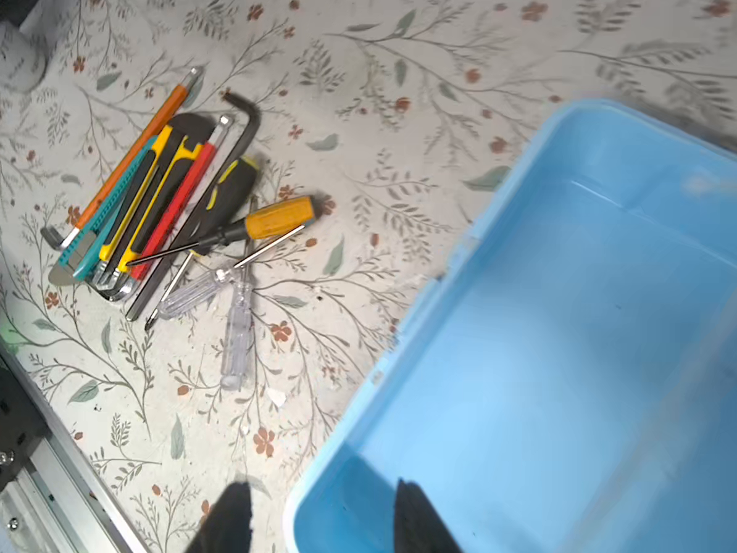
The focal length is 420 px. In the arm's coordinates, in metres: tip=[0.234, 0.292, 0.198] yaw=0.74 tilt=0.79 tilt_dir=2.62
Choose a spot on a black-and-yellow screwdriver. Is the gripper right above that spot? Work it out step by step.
Black-and-yellow screwdriver: at (292, 212)
Spot straight below the gripper: (404, 432)
Offset right in the image ≈ -0.072 m
Offset up in the image ≈ 0.144 m
Image right, in the arm's axes = (cos(yaw), sin(yaw)) = (cos(0.74), sin(0.74)) = (0.738, 0.674)
Image up, in the arm's axes = (-sin(yaw), cos(yaw)) = (-0.674, 0.738)
Move = offset right · image right + offset up · image up = -0.072 · (0.738, 0.674) + 0.144 · (-0.674, 0.738) = (-0.150, 0.058) m
New position = tip + move = (0.234, 0.292) + (-0.150, 0.058) = (0.084, 0.350) m
Distance to move = √((-0.150)² + 0.058²) = 0.161 m
Lined up (within 0.02 m)? 0.161 ≥ 0.02, so no
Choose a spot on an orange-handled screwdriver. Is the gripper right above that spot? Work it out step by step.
Orange-handled screwdriver: at (181, 89)
Spot straight below the gripper: (404, 432)
Offset right in the image ≈ -0.185 m
Offset up in the image ≈ 0.275 m
Image right, in the arm's axes = (cos(yaw), sin(yaw)) = (cos(0.74), sin(0.74)) = (0.738, 0.674)
Image up, in the arm's axes = (-sin(yaw), cos(yaw)) = (-0.674, 0.738)
Move = offset right · image right + offset up · image up = -0.185 · (0.738, 0.674) + 0.275 · (-0.674, 0.738) = (-0.322, 0.078) m
New position = tip + move = (0.234, 0.292) + (-0.322, 0.078) = (-0.088, 0.370) m
Distance to move = √((-0.322)² + 0.078²) = 0.331 m
Lined up (within 0.02 m)? 0.331 ≥ 0.02, so no
